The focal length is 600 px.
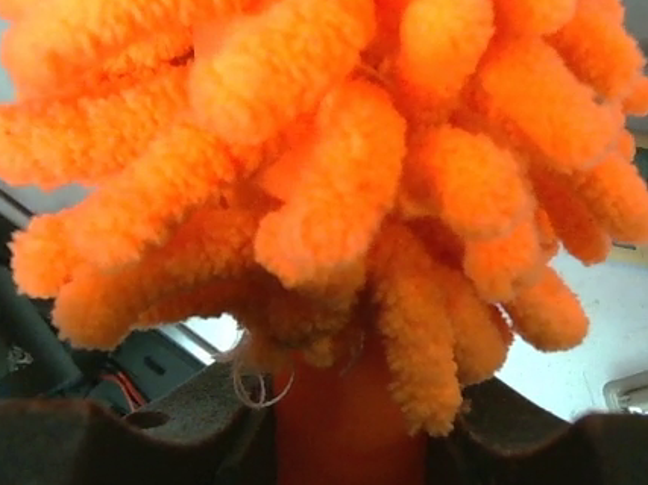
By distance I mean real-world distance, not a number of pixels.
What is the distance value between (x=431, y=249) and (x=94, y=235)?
3.9 centimetres

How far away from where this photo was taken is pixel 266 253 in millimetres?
65

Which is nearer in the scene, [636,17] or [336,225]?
[336,225]

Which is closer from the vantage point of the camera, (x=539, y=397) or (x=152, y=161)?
(x=152, y=161)

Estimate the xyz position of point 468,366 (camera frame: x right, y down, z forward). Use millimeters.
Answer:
(19, 16, 79)

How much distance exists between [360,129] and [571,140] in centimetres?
2.3

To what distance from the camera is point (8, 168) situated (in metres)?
0.065

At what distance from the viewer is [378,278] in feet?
0.238

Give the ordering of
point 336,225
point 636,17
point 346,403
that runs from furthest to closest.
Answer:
point 636,17 > point 346,403 > point 336,225

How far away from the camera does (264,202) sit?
0.229ft

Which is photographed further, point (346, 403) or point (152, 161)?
point (346, 403)

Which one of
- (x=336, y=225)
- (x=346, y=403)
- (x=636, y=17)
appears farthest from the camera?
(x=636, y=17)

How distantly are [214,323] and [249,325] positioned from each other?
322mm

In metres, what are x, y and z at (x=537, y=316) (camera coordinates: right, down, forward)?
(0.027, 0.009, 0.075)

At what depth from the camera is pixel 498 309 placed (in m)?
0.079

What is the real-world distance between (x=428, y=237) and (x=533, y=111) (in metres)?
0.019

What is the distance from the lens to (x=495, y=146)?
0.215 ft

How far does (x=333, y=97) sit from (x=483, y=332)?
36mm

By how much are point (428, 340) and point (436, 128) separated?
0.082ft

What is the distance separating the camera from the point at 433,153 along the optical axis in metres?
0.065

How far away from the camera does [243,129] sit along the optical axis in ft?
0.199

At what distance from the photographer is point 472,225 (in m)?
0.063

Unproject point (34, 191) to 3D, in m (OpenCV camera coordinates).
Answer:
(-0.190, -0.033, 0.406)
